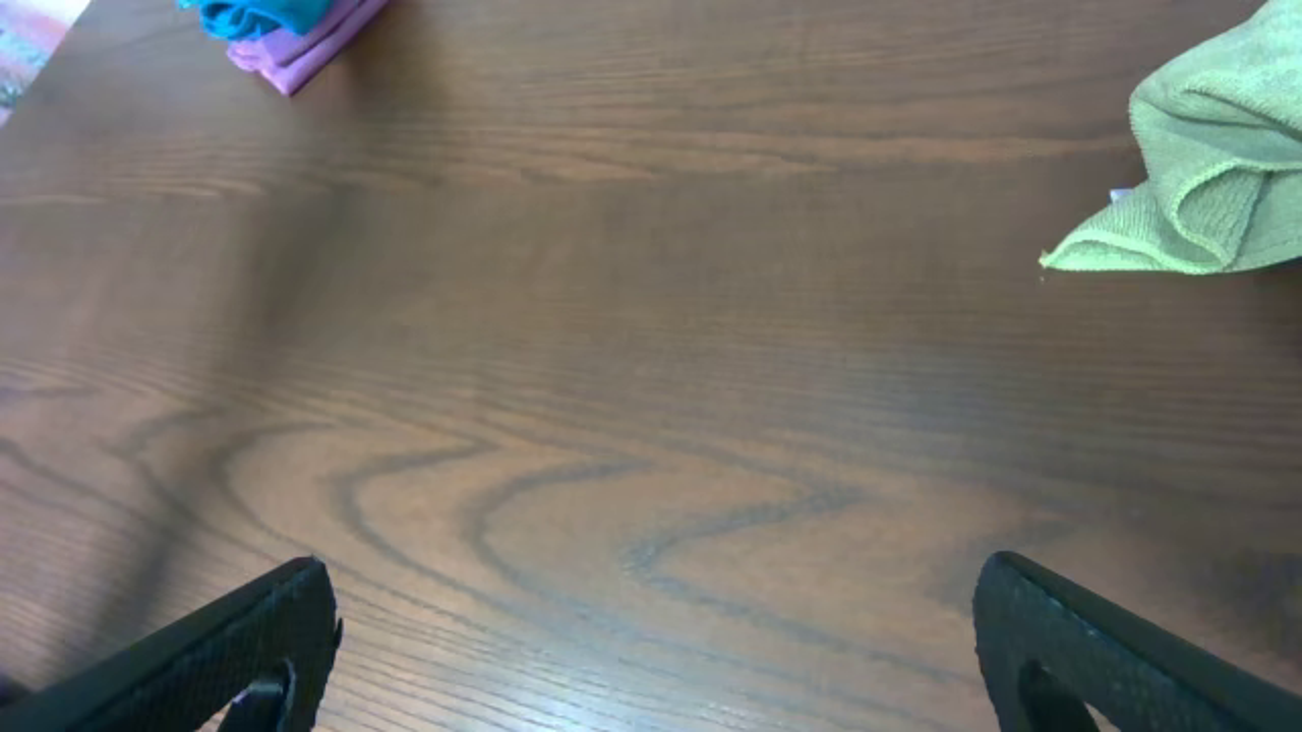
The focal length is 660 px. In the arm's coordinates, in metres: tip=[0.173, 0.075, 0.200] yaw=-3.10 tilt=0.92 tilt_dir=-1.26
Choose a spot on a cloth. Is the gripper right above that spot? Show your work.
Cloth: pixel (1209, 216)
Spot straight below the gripper: (814, 653)
Offset right in the image: about 0.180 m
Offset up in the image: about 0.164 m
Image right, in the arm's axes = (cos(yaw), sin(yaw)) = (cos(-3.10), sin(-3.10)) = (-0.999, -0.042)
Image up, in the arm's axes = (-sin(yaw), cos(yaw)) = (0.042, -0.999)
Move = offset right * image right + offset up * image up = 0.180 * (-0.999, -0.042) + 0.164 * (0.042, -0.999) = (-0.173, -0.171) m
Target = tip + move = (0.173, 0.075) + (-0.173, -0.171) = (0.000, -0.096) m
Distance to move = sqrt((-0.173)^2 + (-0.171)^2) = 0.243 m
Lined up (within 0.02 m)? 0.243 >= 0.02, so no
